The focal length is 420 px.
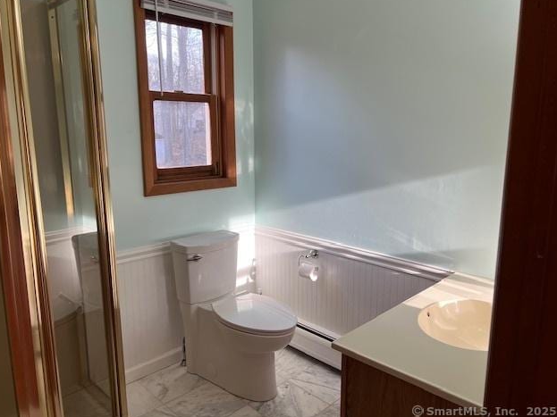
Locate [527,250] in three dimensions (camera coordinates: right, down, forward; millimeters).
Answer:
(296, 50, 501)

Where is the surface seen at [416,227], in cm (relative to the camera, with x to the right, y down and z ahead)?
(70, 9, 213)

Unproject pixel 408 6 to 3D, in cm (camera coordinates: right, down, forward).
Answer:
(62, -97, 201)

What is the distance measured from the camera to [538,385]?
20.0 inches

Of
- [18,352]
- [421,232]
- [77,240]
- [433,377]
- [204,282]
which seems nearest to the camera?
[18,352]

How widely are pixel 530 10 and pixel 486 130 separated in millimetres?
1484

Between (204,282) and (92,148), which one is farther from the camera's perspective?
(204,282)

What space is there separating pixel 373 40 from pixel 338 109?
40cm

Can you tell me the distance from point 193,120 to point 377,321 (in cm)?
177

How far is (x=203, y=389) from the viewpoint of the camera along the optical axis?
2.43m

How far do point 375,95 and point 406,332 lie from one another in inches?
50.5

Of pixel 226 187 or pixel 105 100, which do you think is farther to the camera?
pixel 226 187

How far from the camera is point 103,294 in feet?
5.01

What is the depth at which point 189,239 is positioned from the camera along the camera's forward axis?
2.55 m

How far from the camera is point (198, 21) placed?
2.57m

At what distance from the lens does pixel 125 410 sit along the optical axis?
1609mm

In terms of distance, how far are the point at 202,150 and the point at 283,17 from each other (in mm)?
969

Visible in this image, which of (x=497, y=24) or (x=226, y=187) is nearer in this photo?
(x=497, y=24)

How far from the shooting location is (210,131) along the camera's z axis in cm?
276

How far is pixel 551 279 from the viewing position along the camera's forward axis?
0.48m

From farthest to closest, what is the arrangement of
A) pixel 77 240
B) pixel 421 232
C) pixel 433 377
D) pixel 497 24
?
pixel 421 232
pixel 497 24
pixel 77 240
pixel 433 377

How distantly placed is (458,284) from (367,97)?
41.2 inches

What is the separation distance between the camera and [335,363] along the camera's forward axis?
101 inches
